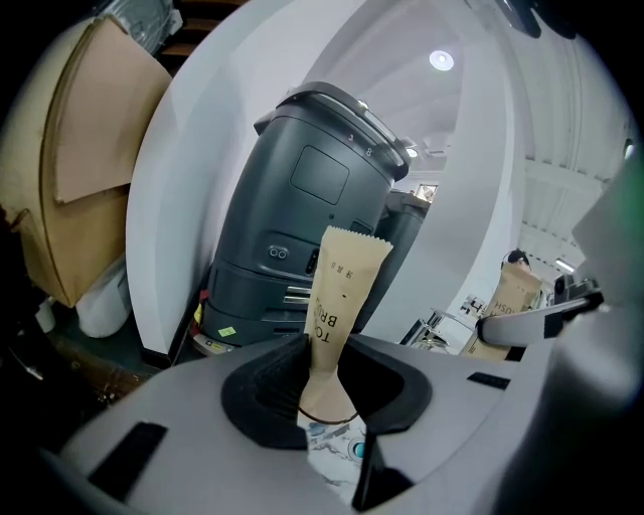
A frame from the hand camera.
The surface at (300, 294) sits 0.515 m from the camera.
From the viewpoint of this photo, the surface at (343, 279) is 0.078 m away.
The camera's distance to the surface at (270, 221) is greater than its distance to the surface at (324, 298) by 0.308 m.
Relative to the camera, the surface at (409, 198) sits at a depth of 0.757 m.
